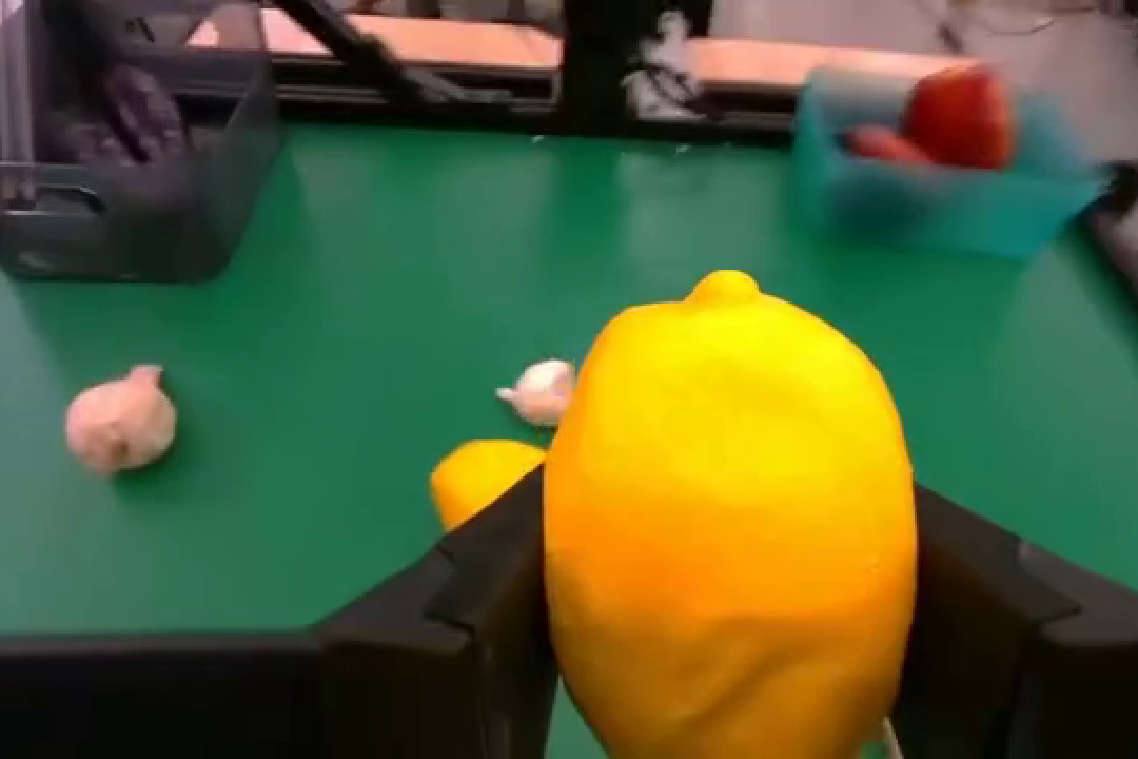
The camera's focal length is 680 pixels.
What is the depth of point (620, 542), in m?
0.075
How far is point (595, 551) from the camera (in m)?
0.076
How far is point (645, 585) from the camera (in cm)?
7.4
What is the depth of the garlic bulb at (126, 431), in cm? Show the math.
Real span ≈ 3.9 cm
Opposite edges: (104, 384), (142, 464)
Apparent span = √((142 − 104)² + (464 − 384)²) = 89 px
Depth = focal length × real span / apparent span = 680 × 3.9 / 89 = 29.8 cm
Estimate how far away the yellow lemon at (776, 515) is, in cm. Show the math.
Real span ≈ 4.3 cm
Opposite edges: (544, 515), (913, 515)
Apparent span = 913 − 544 = 369 px
Depth = focal length × real span / apparent span = 680 × 4.3 / 369 = 7.9 cm
